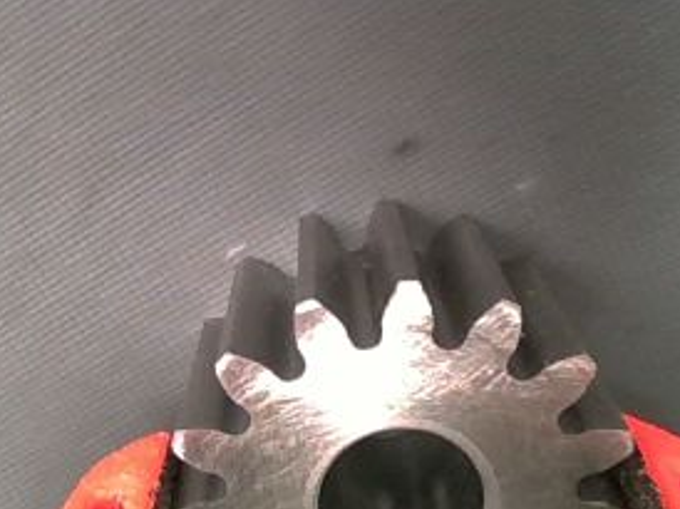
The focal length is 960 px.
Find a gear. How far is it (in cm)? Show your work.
Pixel: (398, 502)
Edges: (174, 440), (628, 453)
Apparent span = sqrt((628 - 174)^2 + (453 - 440)^2) = 454 px
Physical span: about 3.9 cm
Depth = focal length * physical span / apparent span = 960 * 3.9 / 454 = 8.2 cm
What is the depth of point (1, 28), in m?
0.10
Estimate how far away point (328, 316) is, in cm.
7.9
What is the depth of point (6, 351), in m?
0.11
